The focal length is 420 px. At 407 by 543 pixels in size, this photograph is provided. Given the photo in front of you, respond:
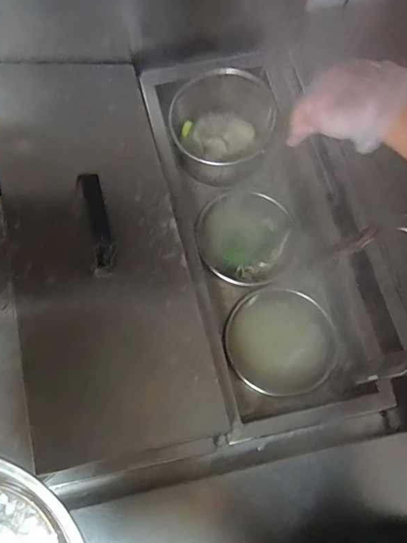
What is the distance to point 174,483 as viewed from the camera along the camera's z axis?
46.4cm

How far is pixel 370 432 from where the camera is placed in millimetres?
547

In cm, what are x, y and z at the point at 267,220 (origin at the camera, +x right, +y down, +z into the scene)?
(9.9, -7.4, 70.6)

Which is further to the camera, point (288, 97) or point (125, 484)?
point (288, 97)

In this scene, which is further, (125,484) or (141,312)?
(141,312)

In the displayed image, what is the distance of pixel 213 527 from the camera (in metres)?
0.45

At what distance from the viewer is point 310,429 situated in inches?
20.88

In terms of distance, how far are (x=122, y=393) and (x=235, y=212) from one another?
36.1 centimetres

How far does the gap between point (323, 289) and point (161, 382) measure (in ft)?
0.91

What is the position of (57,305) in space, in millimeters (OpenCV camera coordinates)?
(-178, 43, 489)

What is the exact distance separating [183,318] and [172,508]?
224mm

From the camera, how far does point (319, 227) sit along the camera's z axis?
0.69 m

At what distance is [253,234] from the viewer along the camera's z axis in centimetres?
71.8

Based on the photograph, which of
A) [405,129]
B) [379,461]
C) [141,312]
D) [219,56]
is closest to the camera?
[405,129]

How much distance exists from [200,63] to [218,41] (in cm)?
3.9

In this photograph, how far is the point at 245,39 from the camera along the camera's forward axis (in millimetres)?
715

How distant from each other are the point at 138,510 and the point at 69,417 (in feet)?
0.44

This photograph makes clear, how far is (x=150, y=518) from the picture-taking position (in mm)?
445

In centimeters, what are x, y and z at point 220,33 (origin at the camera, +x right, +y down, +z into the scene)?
(1.9, -35.3, 69.8)

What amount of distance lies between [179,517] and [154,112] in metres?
0.58

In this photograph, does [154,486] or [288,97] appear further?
[288,97]

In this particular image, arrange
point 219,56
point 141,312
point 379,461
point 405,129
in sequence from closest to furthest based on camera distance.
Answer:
point 405,129 < point 141,312 < point 379,461 < point 219,56

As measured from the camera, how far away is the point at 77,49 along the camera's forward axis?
66.5 cm
